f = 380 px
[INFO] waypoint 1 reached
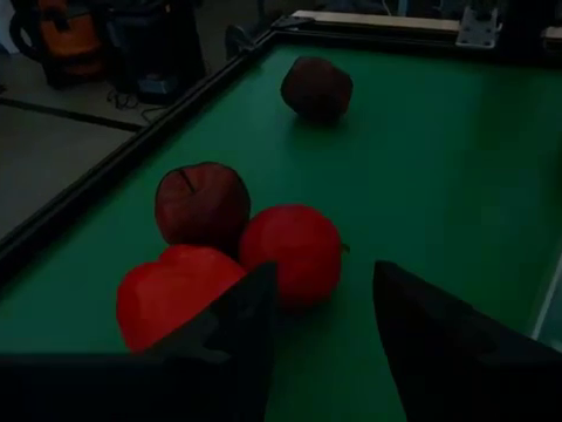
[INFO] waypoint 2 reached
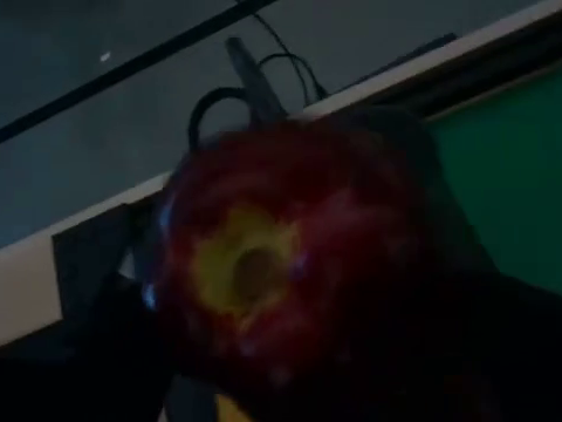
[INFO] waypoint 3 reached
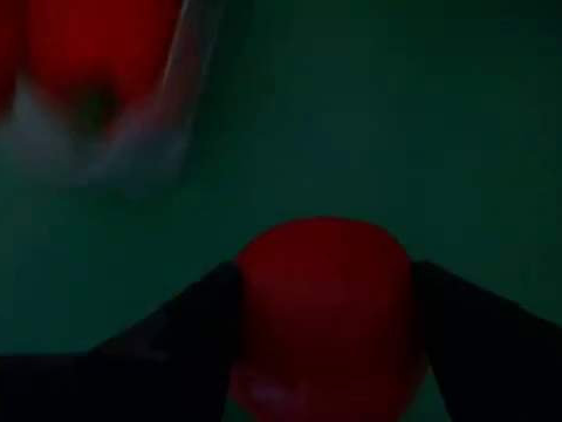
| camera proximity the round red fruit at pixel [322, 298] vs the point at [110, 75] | The round red fruit at pixel [322, 298]. |
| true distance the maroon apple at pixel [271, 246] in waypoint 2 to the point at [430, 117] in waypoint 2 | 19 cm. |
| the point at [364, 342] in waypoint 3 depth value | 9 cm. |
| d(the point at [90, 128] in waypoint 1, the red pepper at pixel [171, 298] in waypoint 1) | 229 cm. |
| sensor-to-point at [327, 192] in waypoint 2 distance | 8 cm. |
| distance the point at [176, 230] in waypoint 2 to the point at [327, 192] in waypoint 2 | 3 cm. |
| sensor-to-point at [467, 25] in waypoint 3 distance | 22 cm. |
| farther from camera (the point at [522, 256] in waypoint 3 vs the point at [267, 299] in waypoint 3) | The point at [522, 256] in waypoint 3. |
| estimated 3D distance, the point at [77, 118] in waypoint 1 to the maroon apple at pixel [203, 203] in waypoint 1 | 240 cm. |
